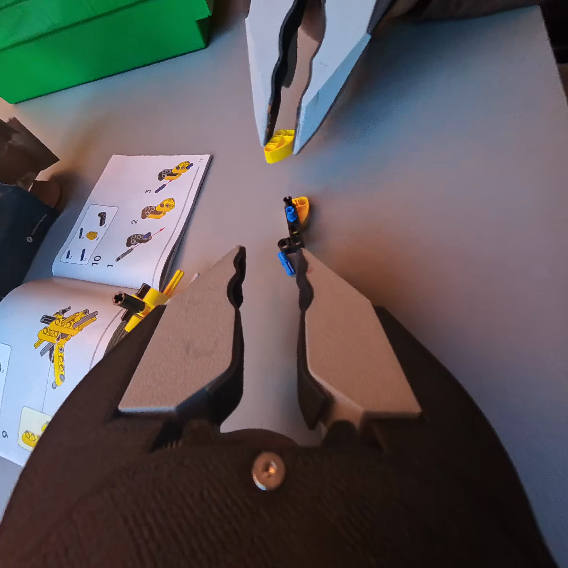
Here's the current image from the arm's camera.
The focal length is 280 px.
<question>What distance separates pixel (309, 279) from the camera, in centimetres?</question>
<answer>10.7 cm.</answer>
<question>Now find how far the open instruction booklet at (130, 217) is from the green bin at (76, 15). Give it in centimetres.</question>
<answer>20.8 cm.</answer>
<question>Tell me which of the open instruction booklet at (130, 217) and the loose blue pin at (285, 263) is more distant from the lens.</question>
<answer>The open instruction booklet.</answer>
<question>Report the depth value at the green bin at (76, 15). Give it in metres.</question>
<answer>0.241 m.</answer>
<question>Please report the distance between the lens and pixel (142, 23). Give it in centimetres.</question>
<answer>25.2 cm.</answer>
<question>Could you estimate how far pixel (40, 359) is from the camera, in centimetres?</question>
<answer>15.9 cm.</answer>
